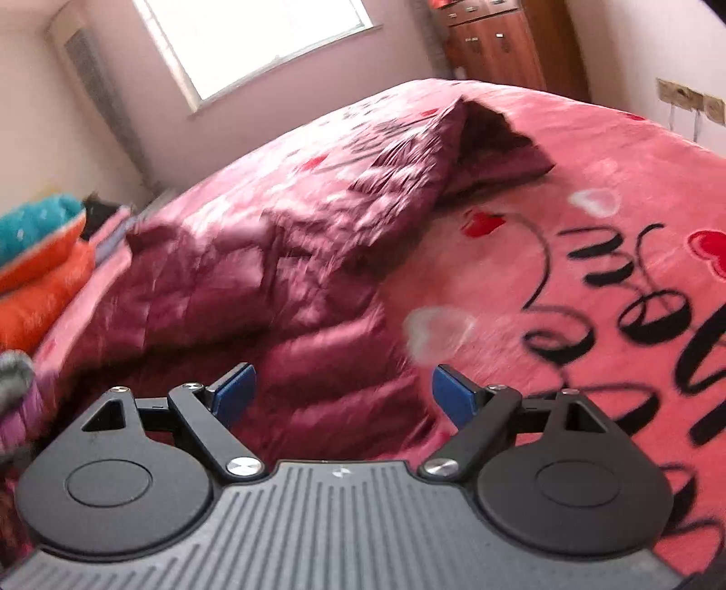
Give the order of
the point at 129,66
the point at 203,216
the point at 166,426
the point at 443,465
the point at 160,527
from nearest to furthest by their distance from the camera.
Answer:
1. the point at 160,527
2. the point at 443,465
3. the point at 166,426
4. the point at 203,216
5. the point at 129,66

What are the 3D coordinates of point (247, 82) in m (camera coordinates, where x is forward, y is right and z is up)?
(1.724, -0.721, 1.410)

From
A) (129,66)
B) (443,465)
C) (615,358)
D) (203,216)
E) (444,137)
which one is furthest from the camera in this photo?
(129,66)

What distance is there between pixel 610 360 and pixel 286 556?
0.605ft

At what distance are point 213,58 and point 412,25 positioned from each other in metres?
1.30

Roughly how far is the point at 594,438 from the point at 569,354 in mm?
123

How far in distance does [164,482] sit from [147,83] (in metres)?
2.57

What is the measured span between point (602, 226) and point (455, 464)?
25.1 cm

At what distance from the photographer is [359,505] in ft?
0.16

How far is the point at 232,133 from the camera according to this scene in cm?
190.2

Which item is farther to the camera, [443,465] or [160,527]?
[443,465]

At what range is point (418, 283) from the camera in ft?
0.83

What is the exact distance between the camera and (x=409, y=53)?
170.8 centimetres

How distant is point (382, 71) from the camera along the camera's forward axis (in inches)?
69.88

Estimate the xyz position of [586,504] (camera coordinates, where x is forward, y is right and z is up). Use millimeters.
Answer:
(42, 40, -35)

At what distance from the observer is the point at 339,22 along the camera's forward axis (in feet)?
5.22

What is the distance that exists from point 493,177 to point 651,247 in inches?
6.50

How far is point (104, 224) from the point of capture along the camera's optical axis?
3.703ft

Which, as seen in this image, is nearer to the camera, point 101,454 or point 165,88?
point 101,454

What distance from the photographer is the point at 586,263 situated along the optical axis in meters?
0.20

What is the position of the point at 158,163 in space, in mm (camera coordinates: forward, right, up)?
(1920, -1417, 1000)

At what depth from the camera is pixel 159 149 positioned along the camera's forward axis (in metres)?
1.87

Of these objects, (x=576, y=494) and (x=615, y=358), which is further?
(x=615, y=358)
